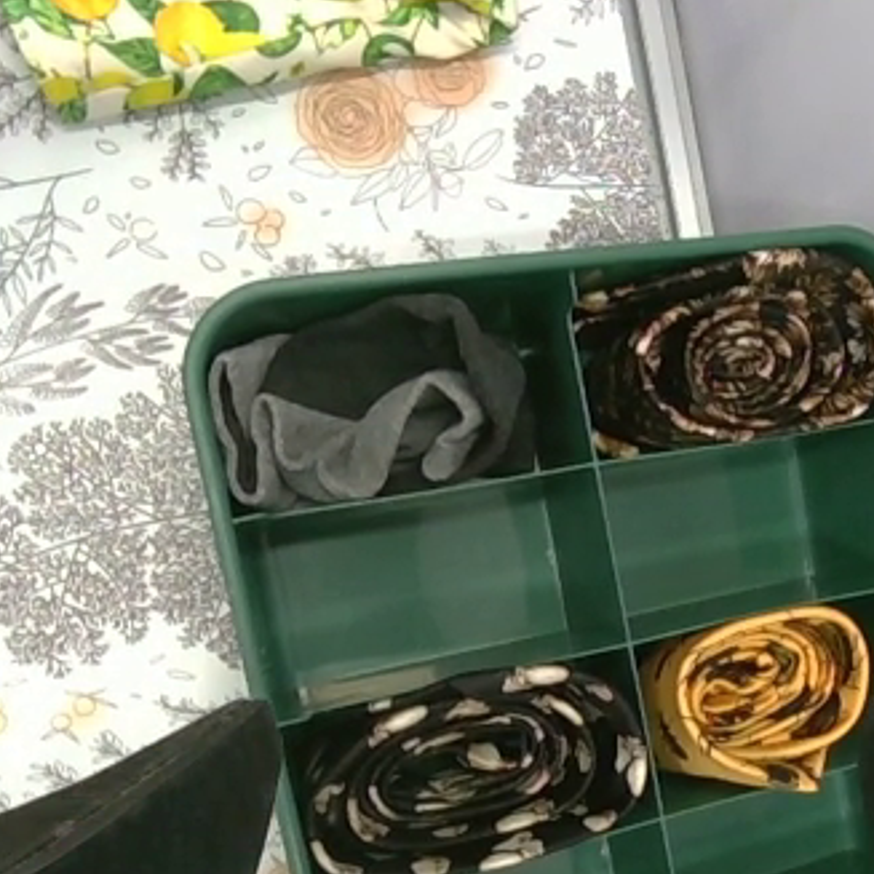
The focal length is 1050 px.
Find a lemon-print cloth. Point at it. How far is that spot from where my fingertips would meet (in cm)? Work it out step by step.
Where the fingertips would meet: pixel (566, 722), depth: about 14.9 cm
Lemon-print cloth: pixel (126, 20), depth: about 33.2 cm
Forward = object depth - fingertip depth = 33.2 - 14.9 = 18.3 cm
Right of the fingertips: about -14.2 cm
Down from the fingertips: about -20.0 cm
Total distance = sqrt(forward^2 + right^2 + down^2) = sqrt(18.3^2 + (-14.2)^2 + (-20.0)^2) = 30.6 cm
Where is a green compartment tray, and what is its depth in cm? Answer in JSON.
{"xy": [584, 559], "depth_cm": 37.0}
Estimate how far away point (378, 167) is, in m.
0.38
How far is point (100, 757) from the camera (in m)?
0.36
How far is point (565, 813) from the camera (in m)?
0.34
